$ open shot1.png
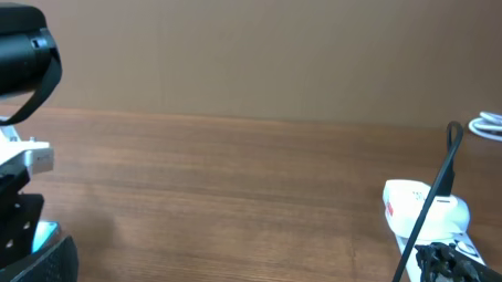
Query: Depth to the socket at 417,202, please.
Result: About 337 mm
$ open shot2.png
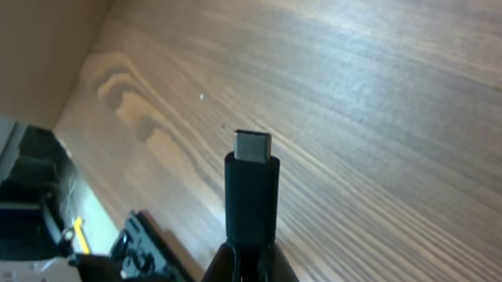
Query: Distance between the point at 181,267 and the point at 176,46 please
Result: About 345 mm
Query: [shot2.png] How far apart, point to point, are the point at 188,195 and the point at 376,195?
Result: About 263 mm
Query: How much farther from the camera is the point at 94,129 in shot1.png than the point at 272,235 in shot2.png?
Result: 502 mm
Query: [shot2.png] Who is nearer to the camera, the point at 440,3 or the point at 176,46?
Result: The point at 440,3
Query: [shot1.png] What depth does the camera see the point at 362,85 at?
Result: About 601 mm
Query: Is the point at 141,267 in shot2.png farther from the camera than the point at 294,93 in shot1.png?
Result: No
